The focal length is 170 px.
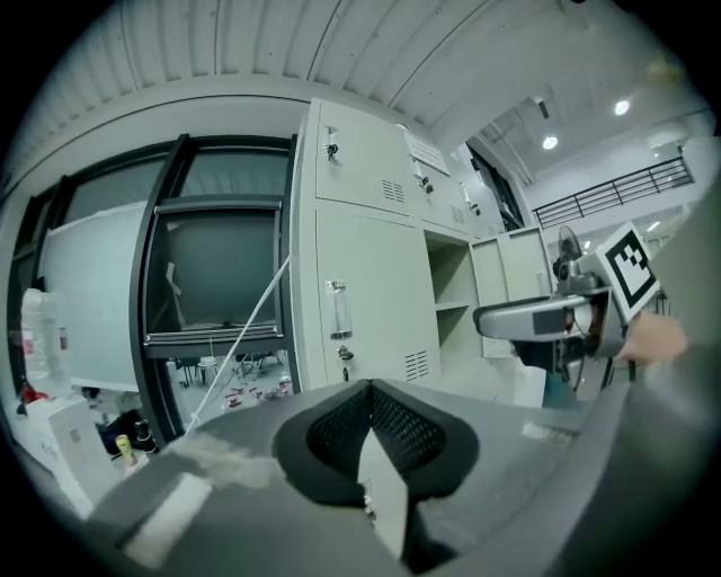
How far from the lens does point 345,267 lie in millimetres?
319

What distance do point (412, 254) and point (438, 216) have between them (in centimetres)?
19.7

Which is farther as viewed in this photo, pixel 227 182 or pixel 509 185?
pixel 509 185

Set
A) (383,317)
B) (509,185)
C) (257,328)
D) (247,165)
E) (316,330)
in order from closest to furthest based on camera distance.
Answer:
(316,330), (383,317), (257,328), (247,165), (509,185)

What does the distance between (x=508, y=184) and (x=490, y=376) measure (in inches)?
244.93

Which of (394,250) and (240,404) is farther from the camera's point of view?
(240,404)

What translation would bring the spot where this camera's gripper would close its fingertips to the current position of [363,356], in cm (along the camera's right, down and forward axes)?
(-1.1, 6.7, 19.9)

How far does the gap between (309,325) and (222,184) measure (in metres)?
1.390

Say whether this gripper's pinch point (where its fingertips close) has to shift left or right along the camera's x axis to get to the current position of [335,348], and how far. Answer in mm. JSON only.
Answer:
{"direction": "left", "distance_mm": 60}

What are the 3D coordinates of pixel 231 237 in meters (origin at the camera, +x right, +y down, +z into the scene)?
(-0.822, -0.345, 0.864)

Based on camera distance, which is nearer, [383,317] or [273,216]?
[383,317]

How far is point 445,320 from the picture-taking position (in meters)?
0.681

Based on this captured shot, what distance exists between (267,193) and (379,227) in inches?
44.05

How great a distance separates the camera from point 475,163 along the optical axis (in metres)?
1.789

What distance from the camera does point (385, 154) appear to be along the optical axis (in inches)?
16.74

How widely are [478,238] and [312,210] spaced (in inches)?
24.30

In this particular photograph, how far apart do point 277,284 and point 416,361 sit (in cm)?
80.1

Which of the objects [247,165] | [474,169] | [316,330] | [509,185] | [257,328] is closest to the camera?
[316,330]

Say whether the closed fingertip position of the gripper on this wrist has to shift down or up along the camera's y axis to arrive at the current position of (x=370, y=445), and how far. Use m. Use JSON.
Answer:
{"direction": "down", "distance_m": 0.264}

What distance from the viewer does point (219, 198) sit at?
0.765 m

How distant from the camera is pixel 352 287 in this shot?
1.048 feet

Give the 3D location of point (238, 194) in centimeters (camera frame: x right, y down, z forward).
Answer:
(-77.9, -60.8, 81.8)

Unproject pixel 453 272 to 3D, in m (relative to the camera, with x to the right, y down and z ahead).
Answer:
(0.355, -0.084, 0.635)

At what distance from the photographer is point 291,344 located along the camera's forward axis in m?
0.870

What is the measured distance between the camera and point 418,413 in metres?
0.064

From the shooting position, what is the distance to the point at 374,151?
40.8cm

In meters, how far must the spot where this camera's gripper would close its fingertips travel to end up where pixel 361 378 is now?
0.219
